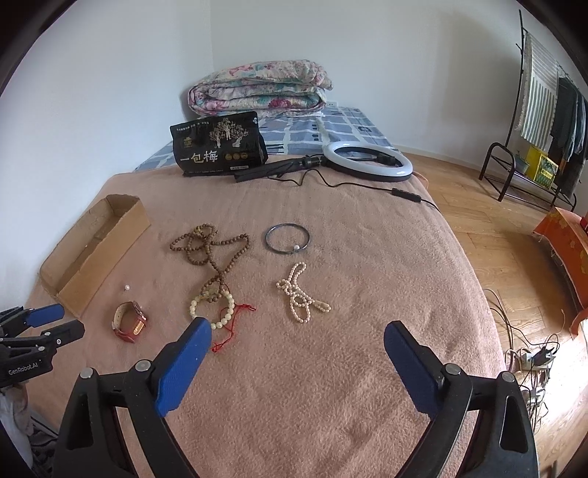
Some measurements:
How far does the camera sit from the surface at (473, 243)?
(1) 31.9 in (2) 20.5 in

(1) 31.9 in

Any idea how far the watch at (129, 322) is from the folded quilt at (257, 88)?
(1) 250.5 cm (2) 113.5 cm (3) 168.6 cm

(2) 113.5 cm

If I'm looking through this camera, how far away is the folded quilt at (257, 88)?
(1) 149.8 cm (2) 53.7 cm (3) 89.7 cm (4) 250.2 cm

(3) 89.7 cm

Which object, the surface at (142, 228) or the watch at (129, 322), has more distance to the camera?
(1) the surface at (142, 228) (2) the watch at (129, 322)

(1) the surface at (142, 228)

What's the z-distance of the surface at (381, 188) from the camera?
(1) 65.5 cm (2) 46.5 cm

(2) 46.5 cm

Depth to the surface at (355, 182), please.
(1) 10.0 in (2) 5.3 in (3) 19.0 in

(3) 19.0 in

